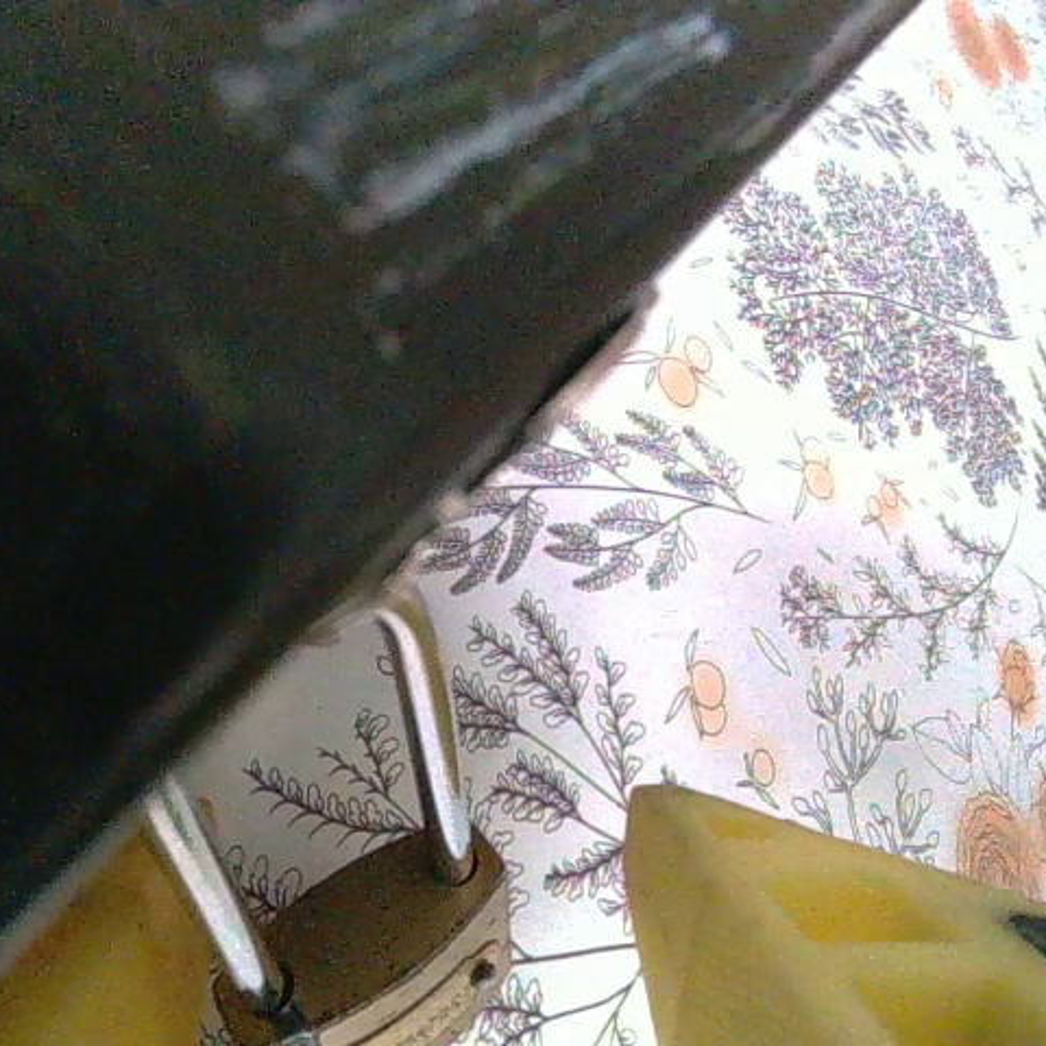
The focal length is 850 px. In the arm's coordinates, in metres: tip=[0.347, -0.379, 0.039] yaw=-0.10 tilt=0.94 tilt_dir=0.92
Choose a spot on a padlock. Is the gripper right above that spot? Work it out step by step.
Padlock: pixel (367, 949)
Going straight down, the gripper lands at: (422, 835)
Error right in the image ≈ -0.012 m
Error up in the image ≈ -0.009 m
Image right, in the arm's axes = (cos(yaw), sin(yaw)) = (cos(-0.10), sin(-0.10)) = (0.995, -0.100)
Image up, in the arm's axes = (-sin(yaw), cos(yaw)) = (0.100, 0.995)
Move = error right × image right + error up × image up = -0.012 × (0.995, -0.100) + (-0.009) × (0.100, 0.995) = (-0.013, -0.008) m
New position = tip + move = (0.347, -0.379) + (-0.013, -0.008) = (0.334, -0.387) m
Length of the move = √((-0.013)² + (-0.008)²) = 0.015 m
Lined up (within 0.02 m)? 0.015 < 0.02, so yes
